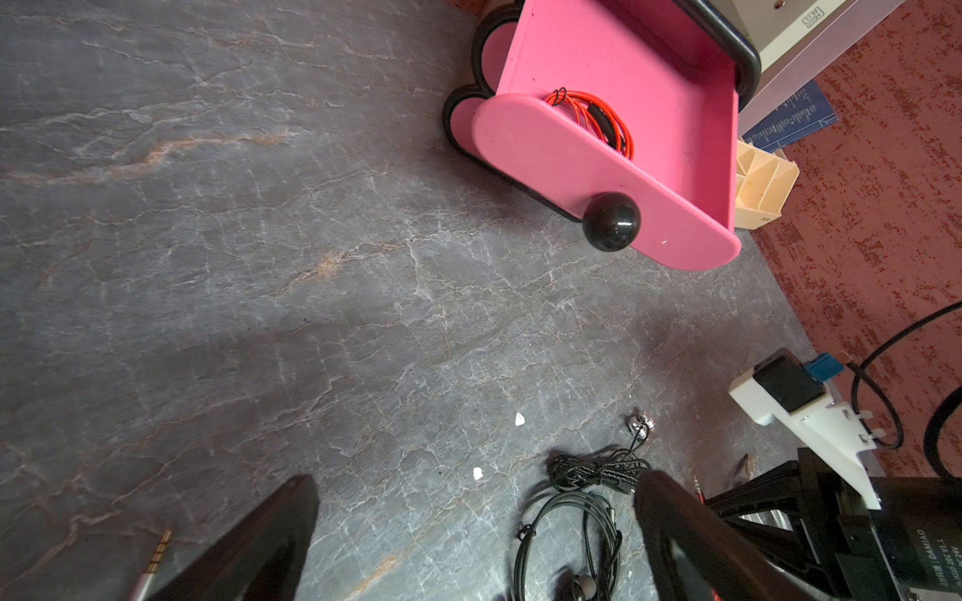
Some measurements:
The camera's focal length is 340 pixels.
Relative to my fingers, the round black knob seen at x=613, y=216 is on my right.
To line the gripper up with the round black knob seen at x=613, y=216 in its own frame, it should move 7.1 centimetres to the right and 4.4 centimetres up.
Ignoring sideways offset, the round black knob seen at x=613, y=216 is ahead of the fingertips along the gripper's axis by 11.4 centimetres.
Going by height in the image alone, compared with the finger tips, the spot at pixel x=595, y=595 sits lower.
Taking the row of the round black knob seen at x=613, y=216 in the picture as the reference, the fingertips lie below it.
